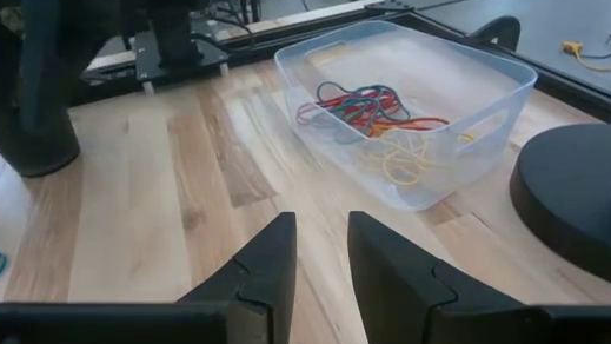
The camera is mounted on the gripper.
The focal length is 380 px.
Q1. What margin of depth does the spot at x=14, y=213 have over the spot at x=81, y=272, in cm?
A1. around 5.8 centimeters

Q2. Need to know the nearer one: the spot at x=605, y=26 or the spot at x=21, y=211.
A2. the spot at x=21, y=211

Q3. I need to know: is the spot at x=19, y=246 over 60 centimeters from the camera? (yes/no)
A3. no

